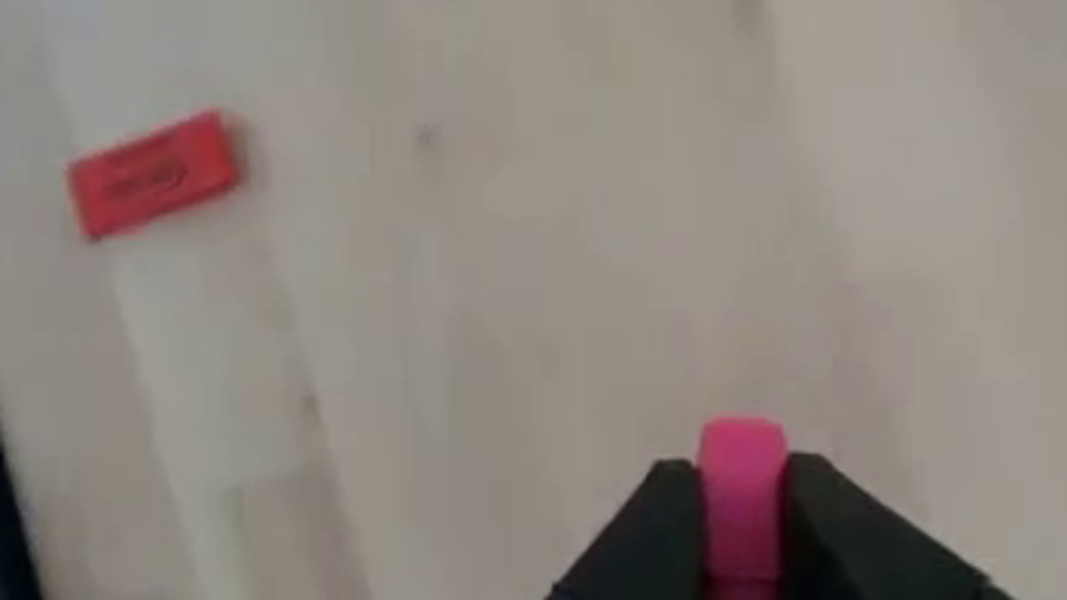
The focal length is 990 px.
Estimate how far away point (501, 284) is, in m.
0.252
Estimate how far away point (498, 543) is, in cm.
25.3
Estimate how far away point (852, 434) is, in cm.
23.9
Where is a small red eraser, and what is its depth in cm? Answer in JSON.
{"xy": [166, 172], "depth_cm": 26.0}
